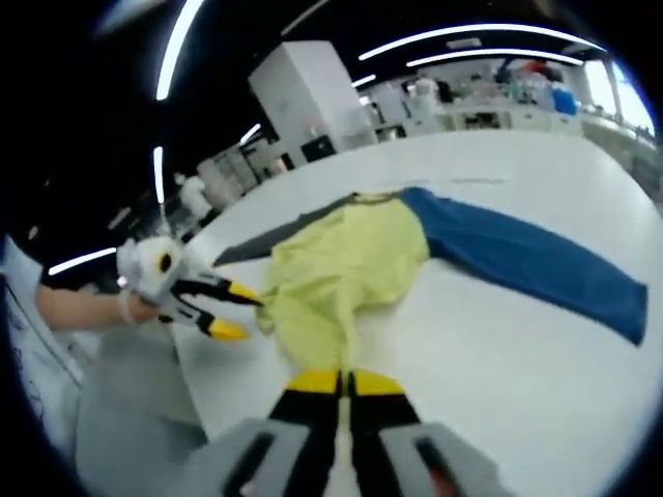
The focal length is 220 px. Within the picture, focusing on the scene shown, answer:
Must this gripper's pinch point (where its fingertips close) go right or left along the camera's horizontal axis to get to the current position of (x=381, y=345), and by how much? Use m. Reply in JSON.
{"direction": "right", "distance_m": 0.026}

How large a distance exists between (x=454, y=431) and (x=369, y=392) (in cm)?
8.7

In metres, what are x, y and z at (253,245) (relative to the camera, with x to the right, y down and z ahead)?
(-0.233, -0.055, 0.545)

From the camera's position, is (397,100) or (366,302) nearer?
(366,302)

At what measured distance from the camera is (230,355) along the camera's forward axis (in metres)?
0.256

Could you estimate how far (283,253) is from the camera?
0.396m

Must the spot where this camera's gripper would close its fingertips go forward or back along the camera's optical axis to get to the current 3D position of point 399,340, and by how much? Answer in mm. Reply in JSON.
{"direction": "forward", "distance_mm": 56}

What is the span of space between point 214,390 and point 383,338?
0.738 feet

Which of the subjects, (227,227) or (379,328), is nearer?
(379,328)

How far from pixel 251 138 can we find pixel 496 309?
6125 mm

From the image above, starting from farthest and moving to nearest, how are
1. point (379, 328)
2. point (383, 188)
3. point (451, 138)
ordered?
point (451, 138)
point (383, 188)
point (379, 328)

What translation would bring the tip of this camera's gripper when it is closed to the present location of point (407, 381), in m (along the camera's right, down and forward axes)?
(0.042, 0.037, 0.023)

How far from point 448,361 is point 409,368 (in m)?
0.032

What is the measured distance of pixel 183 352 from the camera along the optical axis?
306 mm

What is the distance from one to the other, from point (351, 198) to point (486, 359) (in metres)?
0.422

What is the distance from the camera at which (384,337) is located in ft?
0.632

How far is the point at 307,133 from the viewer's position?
2567mm

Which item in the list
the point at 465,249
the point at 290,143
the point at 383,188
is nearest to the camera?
the point at 465,249

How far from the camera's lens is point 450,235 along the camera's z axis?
25.6cm

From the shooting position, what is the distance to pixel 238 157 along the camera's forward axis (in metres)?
4.881

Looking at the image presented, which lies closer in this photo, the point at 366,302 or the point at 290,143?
the point at 366,302

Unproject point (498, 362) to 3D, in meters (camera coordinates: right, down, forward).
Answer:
(0.123, 0.075, 0.123)

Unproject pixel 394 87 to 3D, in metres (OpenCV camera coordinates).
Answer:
(0.580, -1.946, 1.711)

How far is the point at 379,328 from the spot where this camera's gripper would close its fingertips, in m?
0.079

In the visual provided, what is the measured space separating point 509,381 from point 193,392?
36.9 centimetres

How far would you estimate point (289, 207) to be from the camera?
2.231 ft

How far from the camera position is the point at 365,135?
2556mm
